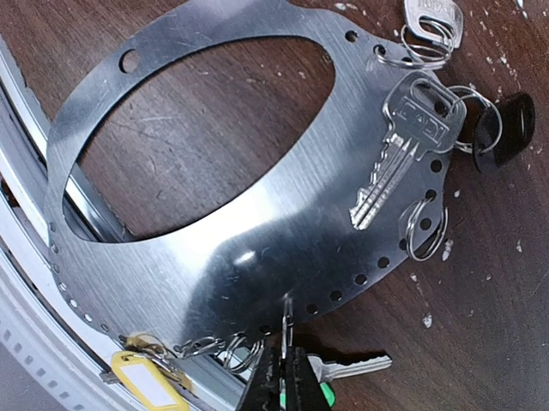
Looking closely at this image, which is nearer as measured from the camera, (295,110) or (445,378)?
(295,110)

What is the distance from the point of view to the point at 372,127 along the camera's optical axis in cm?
8.5

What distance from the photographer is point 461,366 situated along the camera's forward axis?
0.113m

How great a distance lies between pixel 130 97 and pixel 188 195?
0.134ft

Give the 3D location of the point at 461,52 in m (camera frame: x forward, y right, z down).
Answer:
(0.080, 0.066, -0.054)

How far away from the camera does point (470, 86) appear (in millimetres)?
83

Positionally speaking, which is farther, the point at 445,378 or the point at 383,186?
the point at 445,378

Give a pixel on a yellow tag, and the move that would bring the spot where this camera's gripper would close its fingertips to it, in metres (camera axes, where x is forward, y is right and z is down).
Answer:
[146, 381], offset (0.012, -0.060, 0.025)

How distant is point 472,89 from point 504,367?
15.4cm

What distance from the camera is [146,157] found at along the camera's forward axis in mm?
93

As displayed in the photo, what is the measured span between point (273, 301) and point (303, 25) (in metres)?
0.094

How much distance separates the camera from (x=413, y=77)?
0.080 meters

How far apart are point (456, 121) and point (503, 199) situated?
1.65 inches

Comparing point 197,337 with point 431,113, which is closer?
point 431,113

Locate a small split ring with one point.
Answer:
(286, 330)

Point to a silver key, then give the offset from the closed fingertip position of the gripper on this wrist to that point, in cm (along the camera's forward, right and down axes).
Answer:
[399,150], offset (-0.6, 3.6, -7.1)

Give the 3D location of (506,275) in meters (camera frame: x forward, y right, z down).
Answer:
(0.100, 0.102, 0.032)

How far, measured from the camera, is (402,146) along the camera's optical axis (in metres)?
0.085

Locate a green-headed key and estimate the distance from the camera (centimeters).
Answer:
(347, 368), 11.0 centimeters

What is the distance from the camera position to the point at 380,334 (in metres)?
0.108

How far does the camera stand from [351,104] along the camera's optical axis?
0.277ft
